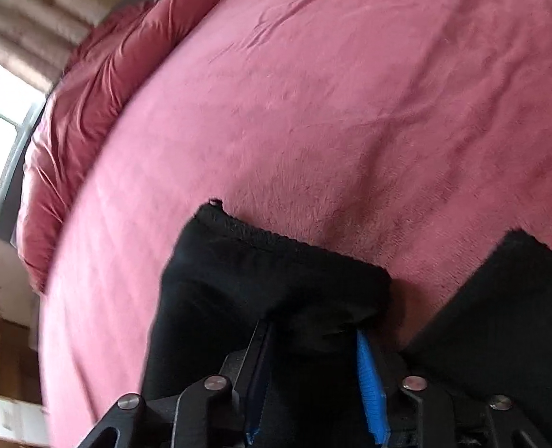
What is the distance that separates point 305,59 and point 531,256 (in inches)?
8.24

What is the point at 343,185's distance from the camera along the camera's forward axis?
0.451 feet

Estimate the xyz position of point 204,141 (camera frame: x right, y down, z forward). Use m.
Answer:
(-0.064, -0.074, 0.250)

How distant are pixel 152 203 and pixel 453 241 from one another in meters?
0.259

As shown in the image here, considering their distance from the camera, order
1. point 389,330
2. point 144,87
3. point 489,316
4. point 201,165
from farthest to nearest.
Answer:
point 144,87, point 201,165, point 389,330, point 489,316

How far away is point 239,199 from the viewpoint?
18.4 centimetres

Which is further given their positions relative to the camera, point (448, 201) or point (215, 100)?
point (215, 100)

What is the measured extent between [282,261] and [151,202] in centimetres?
20.4

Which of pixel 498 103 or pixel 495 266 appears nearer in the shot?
pixel 495 266

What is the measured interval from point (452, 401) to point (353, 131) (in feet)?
0.433

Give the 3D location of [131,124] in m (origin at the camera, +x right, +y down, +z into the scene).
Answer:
(-0.318, -0.220, 0.561)

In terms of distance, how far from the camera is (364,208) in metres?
0.126

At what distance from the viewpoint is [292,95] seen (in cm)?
19.6

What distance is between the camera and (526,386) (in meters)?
0.052

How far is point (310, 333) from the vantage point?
10.5 centimetres

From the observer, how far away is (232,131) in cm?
22.6

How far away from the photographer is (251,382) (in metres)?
0.075

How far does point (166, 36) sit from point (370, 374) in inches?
42.71

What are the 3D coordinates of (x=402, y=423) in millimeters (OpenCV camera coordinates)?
(29, 47, 53)

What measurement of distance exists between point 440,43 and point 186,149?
0.229 meters

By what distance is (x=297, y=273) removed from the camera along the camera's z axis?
111 mm

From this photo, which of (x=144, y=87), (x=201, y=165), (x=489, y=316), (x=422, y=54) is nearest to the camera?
(x=489, y=316)

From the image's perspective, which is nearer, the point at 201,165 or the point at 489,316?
the point at 489,316
